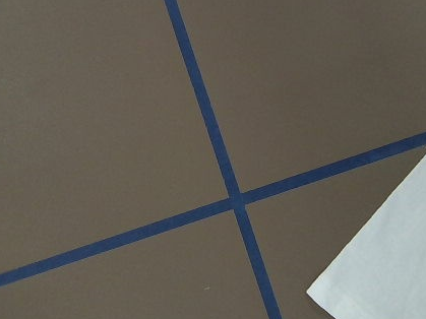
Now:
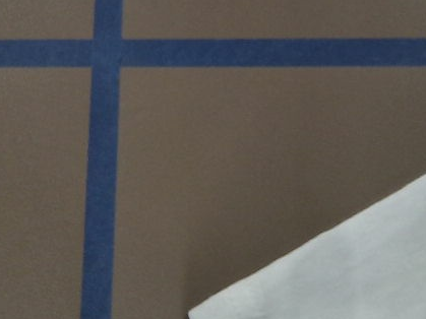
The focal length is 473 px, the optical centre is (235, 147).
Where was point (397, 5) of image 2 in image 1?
[345, 142]
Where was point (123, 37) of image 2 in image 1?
[240, 191]
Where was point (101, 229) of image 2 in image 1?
[260, 271]
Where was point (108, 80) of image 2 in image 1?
[240, 211]
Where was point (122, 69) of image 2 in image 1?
[246, 205]
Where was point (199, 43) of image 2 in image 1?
[271, 184]
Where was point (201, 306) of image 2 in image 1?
[309, 288]
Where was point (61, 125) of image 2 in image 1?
[229, 235]
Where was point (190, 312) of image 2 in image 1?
[306, 291]
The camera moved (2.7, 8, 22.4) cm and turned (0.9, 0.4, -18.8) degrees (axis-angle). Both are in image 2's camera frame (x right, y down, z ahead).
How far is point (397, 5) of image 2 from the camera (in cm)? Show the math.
Same point in image 1: (345, 142)
Lens distortion: small
Without the rotation = (345, 142) rotated by (-0.9, -0.4, 18.8) degrees = (336, 184)
Parallax in y = 184 − 5 = 179 px
Pixels from centre = 184 − 147 = 37 px
Depth = (focal length × move down − pixels from centre × move ahead) ÷ parallax = (473 × 8 − 37 × 22.4) ÷ 179 = (3784 − 828.8) ÷ 179 = 2955.2 ÷ 179 = 16.5 cm
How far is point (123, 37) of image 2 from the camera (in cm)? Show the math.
Same point in image 1: (240, 191)
Lens distortion: small
Without the rotation = (240, 191) rotated by (-0.9, -0.4, 18.8) degrees = (221, 197)
Parallax in y = 197 − 37 = 160 px
Pixels from centre = 197 − 147 = 50 px
Depth = (focal length × move down − pixels from centre × move ahead) ÷ parallax = (473 × 8 − 50 × 22.4) ÷ 160 = (3784 − 1120) ÷ 160 = 2664 ÷ 160 = 16.6 cm
